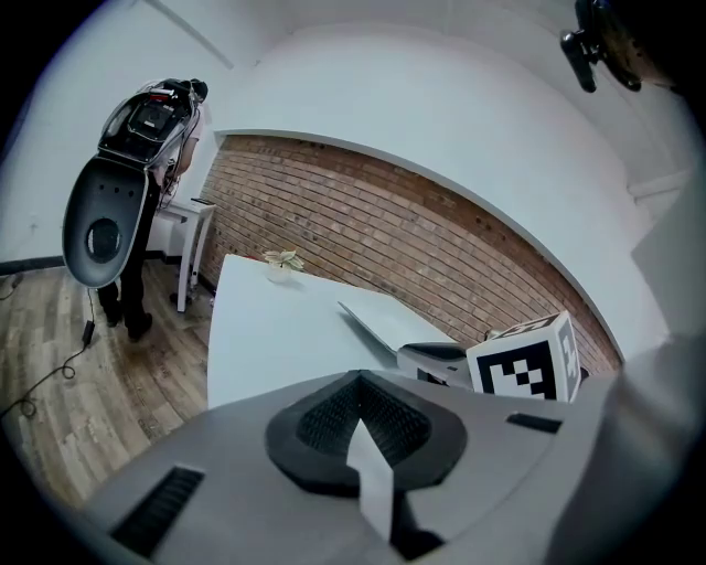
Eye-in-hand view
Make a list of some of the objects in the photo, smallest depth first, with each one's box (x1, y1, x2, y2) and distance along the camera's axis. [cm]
1. white side table: [207, 255, 454, 408], 21.7 cm
2. potted plant: [264, 250, 304, 282], 36.3 cm

